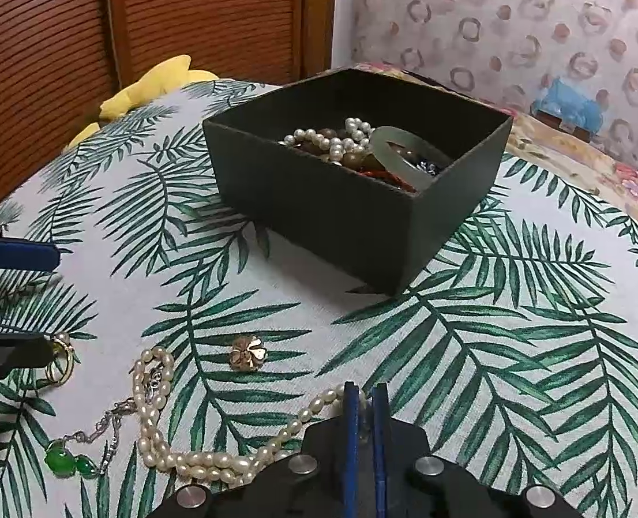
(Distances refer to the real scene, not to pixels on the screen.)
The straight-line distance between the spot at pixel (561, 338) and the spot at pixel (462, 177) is 89 mm.
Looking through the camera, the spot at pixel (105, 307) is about 163 mm away.
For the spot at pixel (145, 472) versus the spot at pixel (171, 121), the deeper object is the spot at pixel (171, 121).
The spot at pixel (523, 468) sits 97 mm from the camera.
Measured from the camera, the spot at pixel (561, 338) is 135 mm away.
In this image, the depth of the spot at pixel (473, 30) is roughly 1530 mm.
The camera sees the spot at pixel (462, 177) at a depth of 145 mm.
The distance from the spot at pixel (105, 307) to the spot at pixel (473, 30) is 2102 mm.
